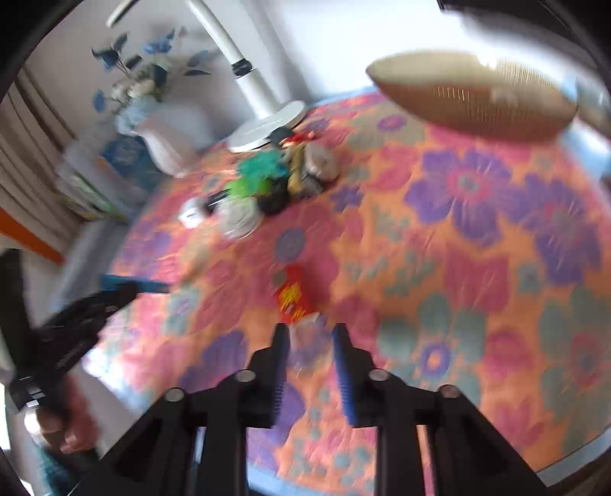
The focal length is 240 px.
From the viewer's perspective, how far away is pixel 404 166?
187 mm

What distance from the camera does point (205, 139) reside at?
50.8cm

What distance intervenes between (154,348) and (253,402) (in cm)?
19.1

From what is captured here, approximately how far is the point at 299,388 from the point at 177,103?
0.64 metres

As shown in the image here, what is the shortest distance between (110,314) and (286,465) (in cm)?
17.7

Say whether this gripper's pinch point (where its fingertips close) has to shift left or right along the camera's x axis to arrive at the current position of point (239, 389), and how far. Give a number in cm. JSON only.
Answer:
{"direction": "left", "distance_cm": 2.4}

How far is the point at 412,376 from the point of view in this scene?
0.350ft

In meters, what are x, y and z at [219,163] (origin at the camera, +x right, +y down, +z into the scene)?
(-0.154, -0.186, 0.362)

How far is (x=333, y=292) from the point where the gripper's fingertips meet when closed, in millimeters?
36

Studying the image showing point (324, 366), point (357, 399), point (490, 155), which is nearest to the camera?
point (357, 399)

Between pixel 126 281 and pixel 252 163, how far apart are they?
0.547 ft

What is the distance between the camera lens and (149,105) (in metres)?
0.28

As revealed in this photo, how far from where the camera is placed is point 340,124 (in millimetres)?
275

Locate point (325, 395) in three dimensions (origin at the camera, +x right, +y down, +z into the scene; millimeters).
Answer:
(10, 71, 119)

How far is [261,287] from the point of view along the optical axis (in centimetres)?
18.0

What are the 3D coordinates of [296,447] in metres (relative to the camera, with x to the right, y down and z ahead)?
(-0.006, 0.102, 0.108)

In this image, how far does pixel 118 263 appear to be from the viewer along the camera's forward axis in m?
0.35

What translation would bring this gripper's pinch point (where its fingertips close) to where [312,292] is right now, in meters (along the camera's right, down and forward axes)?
(0.002, -0.021, 0.031)

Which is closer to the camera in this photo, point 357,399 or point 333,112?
point 357,399

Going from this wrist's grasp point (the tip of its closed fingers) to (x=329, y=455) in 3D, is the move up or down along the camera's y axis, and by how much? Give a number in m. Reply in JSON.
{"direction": "down", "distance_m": 0.065}

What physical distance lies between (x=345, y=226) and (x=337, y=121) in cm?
20.5

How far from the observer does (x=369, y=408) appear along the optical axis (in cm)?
6.7

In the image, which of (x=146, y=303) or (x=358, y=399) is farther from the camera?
(x=146, y=303)

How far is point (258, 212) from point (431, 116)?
0.19 m

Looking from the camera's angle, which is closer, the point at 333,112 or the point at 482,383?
the point at 482,383

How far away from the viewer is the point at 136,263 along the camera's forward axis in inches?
12.17

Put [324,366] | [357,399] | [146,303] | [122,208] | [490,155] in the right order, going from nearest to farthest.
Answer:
[357,399], [324,366], [490,155], [146,303], [122,208]
